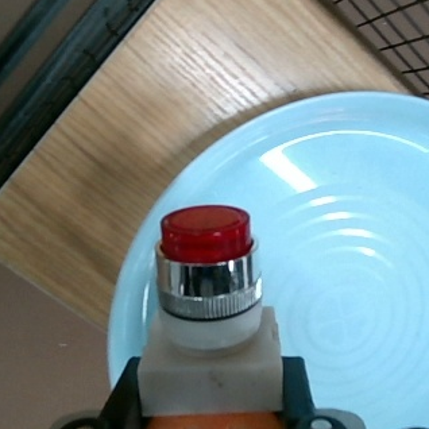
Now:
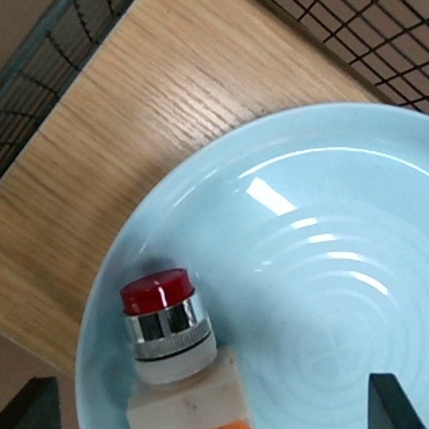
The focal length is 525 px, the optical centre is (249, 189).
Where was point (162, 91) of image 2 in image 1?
[200, 64]
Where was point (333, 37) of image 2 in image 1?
[368, 23]
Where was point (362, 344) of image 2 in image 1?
[366, 314]
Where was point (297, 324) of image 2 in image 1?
[309, 293]
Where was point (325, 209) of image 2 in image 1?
[345, 189]
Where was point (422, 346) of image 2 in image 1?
[421, 318]
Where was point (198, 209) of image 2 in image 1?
[229, 183]
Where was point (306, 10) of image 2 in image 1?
out of view
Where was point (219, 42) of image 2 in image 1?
[258, 20]
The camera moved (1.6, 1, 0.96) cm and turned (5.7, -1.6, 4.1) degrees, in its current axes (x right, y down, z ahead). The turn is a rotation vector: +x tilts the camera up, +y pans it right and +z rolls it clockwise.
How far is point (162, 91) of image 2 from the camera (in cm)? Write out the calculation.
In image 1: (200, 64)
Lens distortion: small
Without the rotation = (200, 64) rotated by (-5.7, 1.6, -4.1) degrees = (209, 121)
Disparity in x = 209 − 162 = 47 px
Pixels from centre = 209 − 249 = -40 px
Depth = (focal length × move right − pixels from centre × move ahead) / disparity = (525 × 1.6 − (-40) × 0.96) / 47 = (840 − (-38.4)) / 47 = 878.4 / 47 = 18.7 cm
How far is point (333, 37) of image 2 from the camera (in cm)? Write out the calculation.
In image 1: (368, 23)
Lens distortion: small
Without the rotation = (368, 23) rotated by (-5.7, 1.6, -4.1) degrees = (370, 70)
Disparity in x = 370 − 333 = 37 px
Pixels from centre = 370 − 249 = 121 px
Depth = (focal length × move right − pixels from centre × move ahead) / disparity = (525 × 1.6 − 121 × 0.96) / 37 = (840 − 116.16) / 37 = 723.84 / 37 = 19.6 cm
